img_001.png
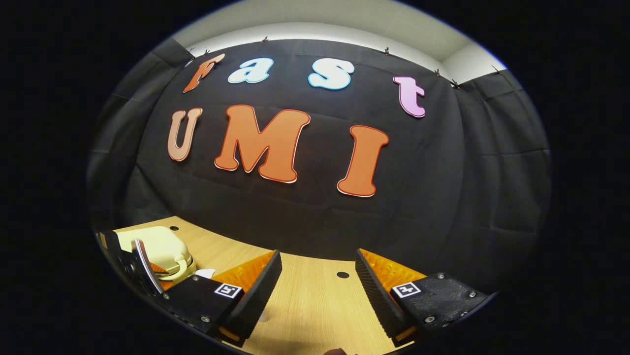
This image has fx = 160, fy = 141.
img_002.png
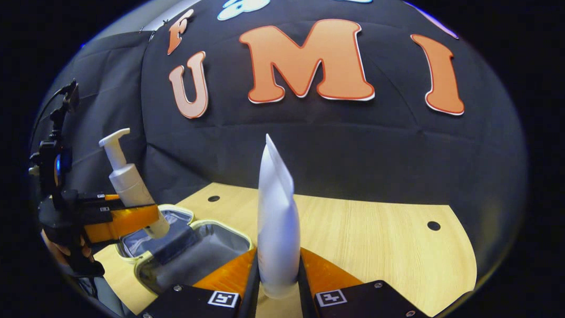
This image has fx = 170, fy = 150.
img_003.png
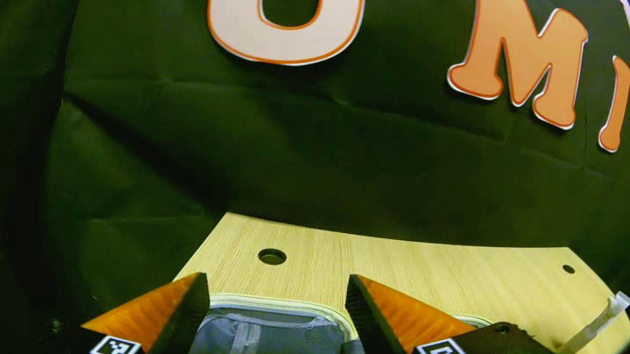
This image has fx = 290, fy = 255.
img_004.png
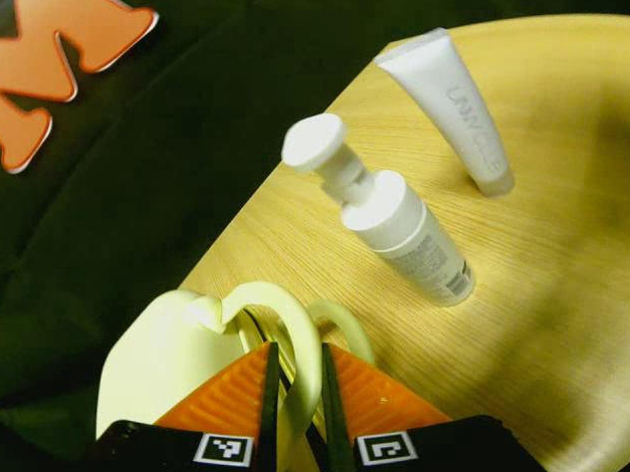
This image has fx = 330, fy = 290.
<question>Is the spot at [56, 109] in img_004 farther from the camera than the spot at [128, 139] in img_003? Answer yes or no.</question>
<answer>No.</answer>
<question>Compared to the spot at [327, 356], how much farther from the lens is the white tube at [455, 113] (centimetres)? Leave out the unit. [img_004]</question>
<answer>7.6</answer>
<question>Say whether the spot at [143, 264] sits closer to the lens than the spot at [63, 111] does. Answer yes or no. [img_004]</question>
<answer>No.</answer>
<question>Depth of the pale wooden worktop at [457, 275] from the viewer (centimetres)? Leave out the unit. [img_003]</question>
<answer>54.9</answer>
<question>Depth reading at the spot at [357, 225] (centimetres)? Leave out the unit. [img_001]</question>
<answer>60.8</answer>
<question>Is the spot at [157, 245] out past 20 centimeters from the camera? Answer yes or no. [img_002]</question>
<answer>Yes.</answer>
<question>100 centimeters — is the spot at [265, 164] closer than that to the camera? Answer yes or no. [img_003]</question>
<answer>Yes.</answer>
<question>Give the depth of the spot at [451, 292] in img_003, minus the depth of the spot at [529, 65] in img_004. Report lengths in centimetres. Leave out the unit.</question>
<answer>15.3</answer>
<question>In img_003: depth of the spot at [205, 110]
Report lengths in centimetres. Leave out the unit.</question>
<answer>52.0</answer>
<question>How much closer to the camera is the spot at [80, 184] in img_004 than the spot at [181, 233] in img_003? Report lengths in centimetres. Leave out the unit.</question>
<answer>16.2</answer>
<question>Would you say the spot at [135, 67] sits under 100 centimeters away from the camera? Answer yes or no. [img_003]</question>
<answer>Yes.</answer>
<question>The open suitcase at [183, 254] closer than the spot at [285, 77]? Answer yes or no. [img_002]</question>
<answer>Yes.</answer>
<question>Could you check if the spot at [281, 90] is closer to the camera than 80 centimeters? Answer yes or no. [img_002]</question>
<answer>Yes.</answer>
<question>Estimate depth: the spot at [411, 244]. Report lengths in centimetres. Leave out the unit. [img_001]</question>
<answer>61.5</answer>
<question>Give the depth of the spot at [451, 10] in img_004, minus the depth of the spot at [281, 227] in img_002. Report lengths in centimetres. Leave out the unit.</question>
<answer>63.5</answer>
